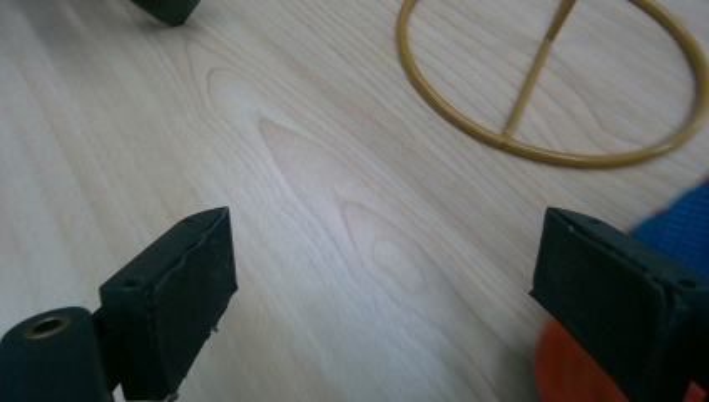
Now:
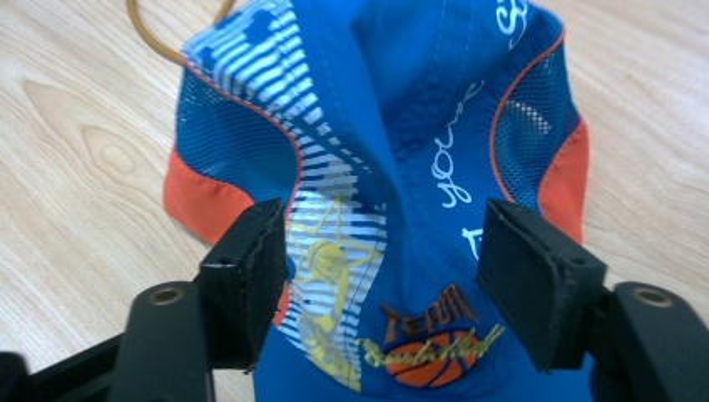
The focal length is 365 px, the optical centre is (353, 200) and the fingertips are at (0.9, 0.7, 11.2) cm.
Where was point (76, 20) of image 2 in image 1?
[329, 55]
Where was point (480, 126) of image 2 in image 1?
out of view
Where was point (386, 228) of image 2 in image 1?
out of view
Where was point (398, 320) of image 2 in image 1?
out of view
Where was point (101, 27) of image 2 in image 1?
[361, 69]
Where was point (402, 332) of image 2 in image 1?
out of view
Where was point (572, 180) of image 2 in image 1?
out of view
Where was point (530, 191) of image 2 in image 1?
out of view
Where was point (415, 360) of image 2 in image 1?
out of view
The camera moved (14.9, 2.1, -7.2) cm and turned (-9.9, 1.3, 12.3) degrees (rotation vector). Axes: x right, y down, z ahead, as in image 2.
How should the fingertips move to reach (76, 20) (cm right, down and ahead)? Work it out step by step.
Same point in image 1: (329, 55)
Lens distortion: small
With the camera's turn undone = (329, 55) rotated by (9.9, -1.3, -12.3) degrees = (278, -14)
Parallax in x = 278 - 76 = 202 px
Pixels from centre = 278 - 353 = -75 px
Depth = (focal length * move right - pixels from centre * move ahead) / parallax = (365 * 14.9 - (-75) * (-7.2)) / 202 = (5438.5 - 540) / 202 = 4898.5 / 202 = 24.2 cm
Right of the camera ≈ -18.6 cm
Down from the camera ≈ -12.1 cm
Offset = (right, down, depth) - fingertips = (-18.6, -12.1, 24.2) - (0.9, 0.7, 11.2) = (-19.5, -12.8, 13.0) cm
Between the fingers? no
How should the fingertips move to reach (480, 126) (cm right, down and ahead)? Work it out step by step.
Same point in image 1: out of view, so can't triangulate
Depth ≈ 14.8 cm
Right of the camera = (x - centre x) * depth / focal length = (480 - 353) * 14.8 / 365 = 5.1 cm
Down from the camera = (y - centre y) * depth / focal length = (126 - 200) * 14.8 / 365 = -3.0 cm
Offset = (right, down, depth) - fingertips = (5.1, -3.0, 14.8) - (0.9, 0.7, 11.2) = (4.2, -3.7, 3.6) cm
Between the fingers? no
